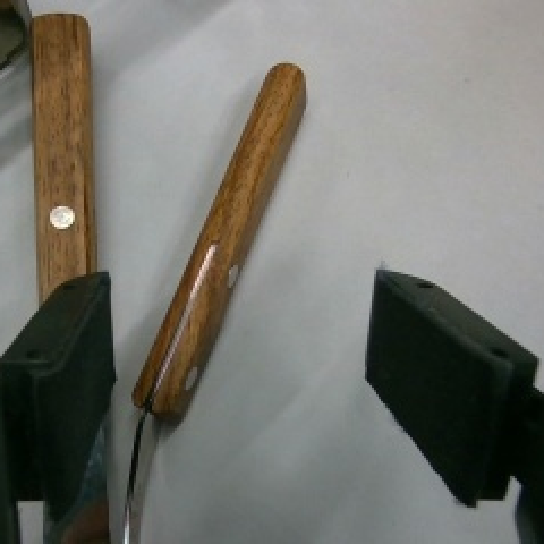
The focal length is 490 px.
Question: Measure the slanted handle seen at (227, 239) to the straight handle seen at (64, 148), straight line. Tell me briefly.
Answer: They're about 4.8 cm apart.

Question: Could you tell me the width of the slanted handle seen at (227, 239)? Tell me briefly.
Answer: 1.3 cm wide.

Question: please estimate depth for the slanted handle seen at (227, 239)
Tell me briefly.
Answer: It's roughly 11.9 cm from the lens.

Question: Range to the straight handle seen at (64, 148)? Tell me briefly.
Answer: Roughly 12.6 cm from the viewpoint.

